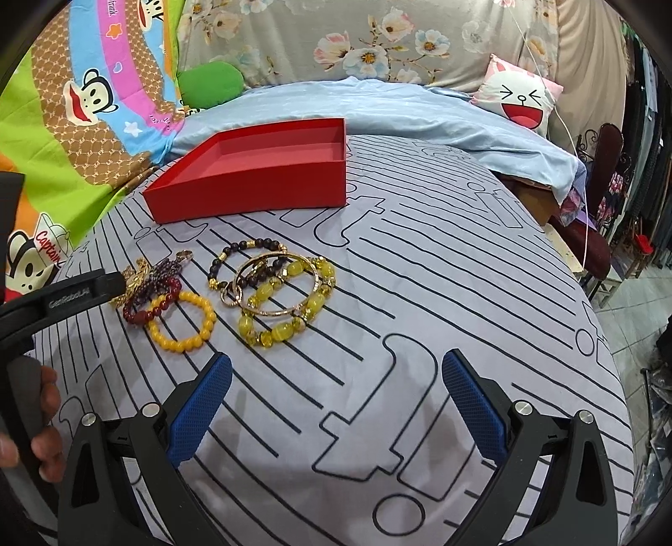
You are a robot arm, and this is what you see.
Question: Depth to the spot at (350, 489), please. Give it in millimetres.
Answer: 97 millimetres.

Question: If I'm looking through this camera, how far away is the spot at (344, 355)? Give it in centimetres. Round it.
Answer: 15 centimetres.

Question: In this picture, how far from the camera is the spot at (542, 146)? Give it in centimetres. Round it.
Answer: 49 centimetres.

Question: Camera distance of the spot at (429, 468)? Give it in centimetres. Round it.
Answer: 10 centimetres.

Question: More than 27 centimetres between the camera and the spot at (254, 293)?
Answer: No.

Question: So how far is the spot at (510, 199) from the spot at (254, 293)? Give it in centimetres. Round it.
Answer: 33 centimetres.

